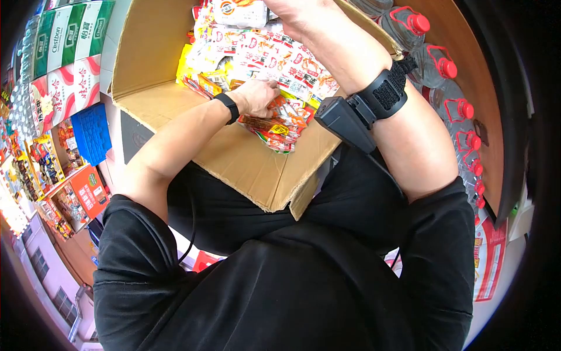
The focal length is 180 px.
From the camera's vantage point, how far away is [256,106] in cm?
40.8

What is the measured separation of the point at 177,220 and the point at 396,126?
44.0 cm

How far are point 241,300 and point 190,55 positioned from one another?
60.2cm

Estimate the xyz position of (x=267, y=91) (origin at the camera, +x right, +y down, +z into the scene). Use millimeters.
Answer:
(5, -164, 414)

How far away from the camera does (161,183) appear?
0.726ft

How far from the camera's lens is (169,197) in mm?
380

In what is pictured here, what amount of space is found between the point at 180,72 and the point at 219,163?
42.0 centimetres

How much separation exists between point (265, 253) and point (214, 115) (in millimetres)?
249

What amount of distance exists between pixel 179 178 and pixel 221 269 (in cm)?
24.6

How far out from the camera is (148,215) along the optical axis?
169mm

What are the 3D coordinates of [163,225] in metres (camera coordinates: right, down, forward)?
(-0.126, 0.082, 0.184)

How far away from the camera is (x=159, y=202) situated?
205 mm

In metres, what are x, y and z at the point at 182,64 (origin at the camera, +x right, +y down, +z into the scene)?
(-0.301, -0.342, 0.531)

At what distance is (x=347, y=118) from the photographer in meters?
0.153

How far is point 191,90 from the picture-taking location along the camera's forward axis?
0.570 metres

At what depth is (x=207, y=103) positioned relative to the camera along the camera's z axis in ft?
1.118

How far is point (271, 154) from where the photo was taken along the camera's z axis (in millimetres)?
531
